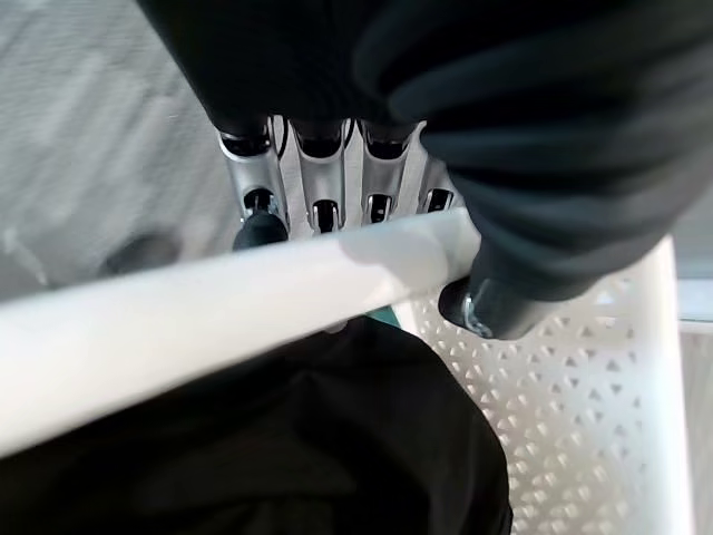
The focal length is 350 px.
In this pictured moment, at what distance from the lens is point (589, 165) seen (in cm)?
4.8

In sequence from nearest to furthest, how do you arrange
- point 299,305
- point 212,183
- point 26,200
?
1. point 299,305
2. point 26,200
3. point 212,183

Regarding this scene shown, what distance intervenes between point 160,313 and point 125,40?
2.250 ft

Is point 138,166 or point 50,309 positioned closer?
point 50,309

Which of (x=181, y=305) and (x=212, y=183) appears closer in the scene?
(x=181, y=305)

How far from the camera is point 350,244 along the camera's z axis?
0.10 metres

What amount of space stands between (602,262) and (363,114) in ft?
0.17

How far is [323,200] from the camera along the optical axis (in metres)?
0.15

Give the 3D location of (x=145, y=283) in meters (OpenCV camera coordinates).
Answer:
(-0.053, -0.001, 0.085)

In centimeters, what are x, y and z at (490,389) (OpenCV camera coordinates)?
(7.6, 6.2, 21.0)

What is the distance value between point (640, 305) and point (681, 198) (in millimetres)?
104

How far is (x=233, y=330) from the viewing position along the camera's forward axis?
93mm

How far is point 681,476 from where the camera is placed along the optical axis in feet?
0.47

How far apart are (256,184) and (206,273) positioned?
5.0cm

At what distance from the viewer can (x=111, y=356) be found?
3.20 inches

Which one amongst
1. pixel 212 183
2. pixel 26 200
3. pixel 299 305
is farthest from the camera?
pixel 212 183

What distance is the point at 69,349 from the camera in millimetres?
78

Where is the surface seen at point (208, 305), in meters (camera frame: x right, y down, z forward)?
(-0.039, 0.005, 0.089)

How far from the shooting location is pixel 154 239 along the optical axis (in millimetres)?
574

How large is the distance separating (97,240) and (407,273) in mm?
599

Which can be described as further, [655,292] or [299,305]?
[655,292]

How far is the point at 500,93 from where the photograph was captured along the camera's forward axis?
0.05 metres
